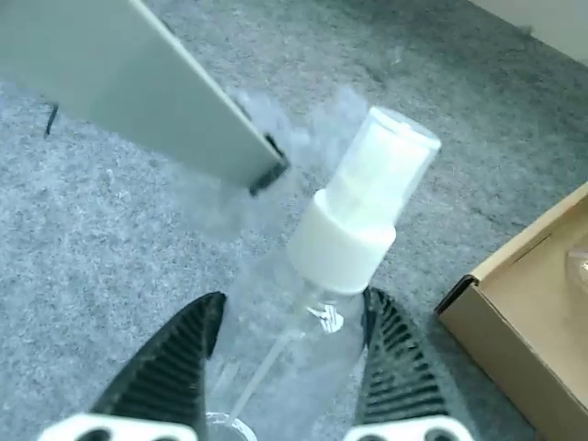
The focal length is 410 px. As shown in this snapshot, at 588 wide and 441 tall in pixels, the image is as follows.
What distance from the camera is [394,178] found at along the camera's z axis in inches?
3.69

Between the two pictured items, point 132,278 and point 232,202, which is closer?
point 132,278

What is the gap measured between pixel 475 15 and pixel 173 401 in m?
0.436

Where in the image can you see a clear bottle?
(303,348)

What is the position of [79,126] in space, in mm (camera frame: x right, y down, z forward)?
(-141, -59, 260)

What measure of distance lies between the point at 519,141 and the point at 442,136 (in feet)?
0.189

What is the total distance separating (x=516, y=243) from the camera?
18.9cm

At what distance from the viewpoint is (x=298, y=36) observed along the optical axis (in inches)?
13.61

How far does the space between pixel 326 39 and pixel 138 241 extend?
233 millimetres

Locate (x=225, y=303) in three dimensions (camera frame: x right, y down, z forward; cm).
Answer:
(-2.2, 2.4, 11.8)

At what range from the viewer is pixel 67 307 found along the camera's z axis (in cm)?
19.4

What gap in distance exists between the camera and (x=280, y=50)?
13.08 inches

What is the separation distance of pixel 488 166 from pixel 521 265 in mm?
77

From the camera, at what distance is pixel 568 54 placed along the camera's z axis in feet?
1.229

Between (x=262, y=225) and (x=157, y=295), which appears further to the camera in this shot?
(x=262, y=225)

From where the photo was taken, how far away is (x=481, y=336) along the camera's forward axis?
18.4 cm

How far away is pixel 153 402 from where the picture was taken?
0.266 feet

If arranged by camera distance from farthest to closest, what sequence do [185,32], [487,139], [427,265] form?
[185,32], [487,139], [427,265]
